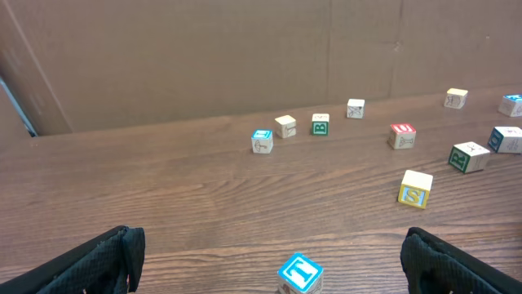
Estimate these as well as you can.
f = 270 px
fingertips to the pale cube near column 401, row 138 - 40.0 centimetres.
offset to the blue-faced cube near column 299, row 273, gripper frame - 3.3 centimetres right / 12.6 centimetres down / 8.6 centimetres forward.
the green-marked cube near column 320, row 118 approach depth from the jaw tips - 39.7 centimetres.
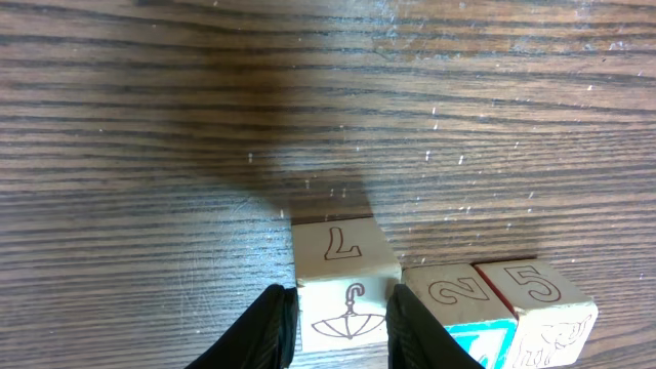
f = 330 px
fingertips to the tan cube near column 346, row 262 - 1.3 centimetres.
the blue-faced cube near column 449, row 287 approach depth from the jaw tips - 2.4 centimetres.
